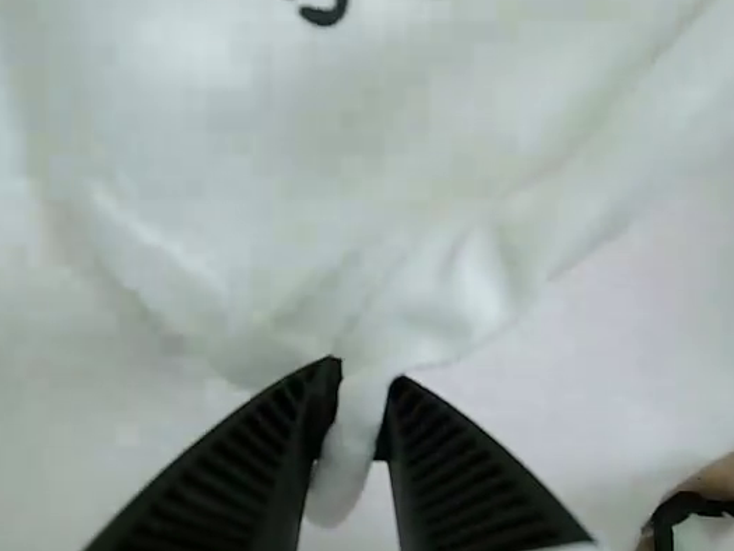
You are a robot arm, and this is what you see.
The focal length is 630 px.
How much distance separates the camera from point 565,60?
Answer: 14.3cm
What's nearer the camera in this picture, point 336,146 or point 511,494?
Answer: point 511,494
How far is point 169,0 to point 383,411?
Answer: 9.1cm
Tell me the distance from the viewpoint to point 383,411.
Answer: 12.3cm
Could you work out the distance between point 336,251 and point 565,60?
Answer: 6.8cm
